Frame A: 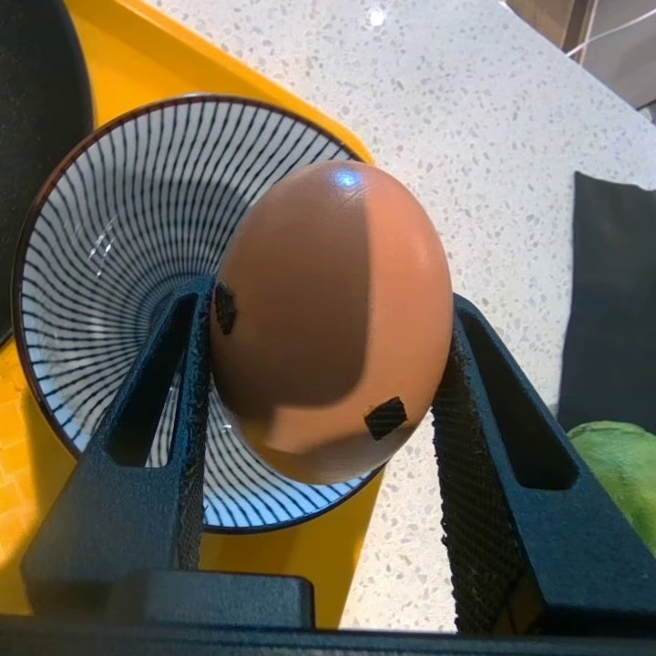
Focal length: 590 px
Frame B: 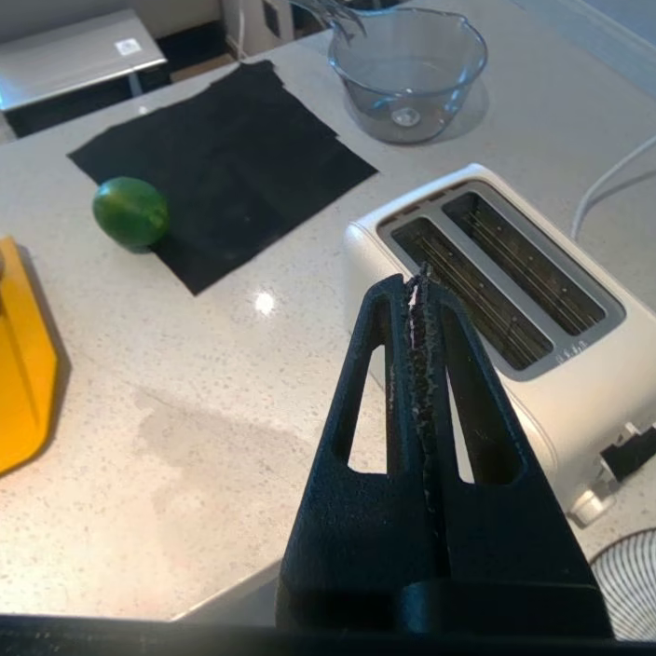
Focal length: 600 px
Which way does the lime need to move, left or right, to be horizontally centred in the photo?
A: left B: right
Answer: B
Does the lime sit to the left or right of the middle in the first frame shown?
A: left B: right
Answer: B
